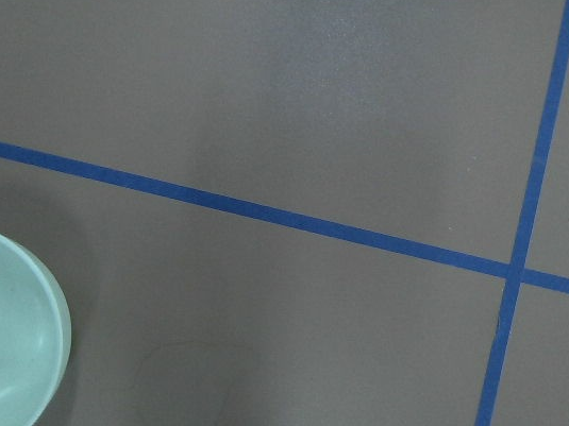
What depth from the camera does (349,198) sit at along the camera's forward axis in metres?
0.330

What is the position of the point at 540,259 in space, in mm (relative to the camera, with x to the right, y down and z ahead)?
(173, 32, 329)

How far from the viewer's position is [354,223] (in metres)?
0.329

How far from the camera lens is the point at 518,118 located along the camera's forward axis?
0.335 metres

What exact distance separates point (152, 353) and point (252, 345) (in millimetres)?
66

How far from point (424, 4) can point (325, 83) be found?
0.290ft

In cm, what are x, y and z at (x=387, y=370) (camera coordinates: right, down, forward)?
(6.8, 10.4, 32.3)

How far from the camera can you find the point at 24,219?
0.327m

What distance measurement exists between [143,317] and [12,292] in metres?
0.085

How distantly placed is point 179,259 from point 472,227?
0.649 ft

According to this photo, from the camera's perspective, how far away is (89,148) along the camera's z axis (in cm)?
33.0

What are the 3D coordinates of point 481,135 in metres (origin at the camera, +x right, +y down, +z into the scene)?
(0.134, -0.053, 0.334)

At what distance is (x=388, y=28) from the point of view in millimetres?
338

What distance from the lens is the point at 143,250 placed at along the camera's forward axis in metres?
0.326

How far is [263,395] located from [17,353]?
0.528 feet

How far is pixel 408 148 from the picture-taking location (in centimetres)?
33.3

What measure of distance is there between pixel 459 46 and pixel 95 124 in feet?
0.833

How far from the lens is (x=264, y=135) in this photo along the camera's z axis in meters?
0.332
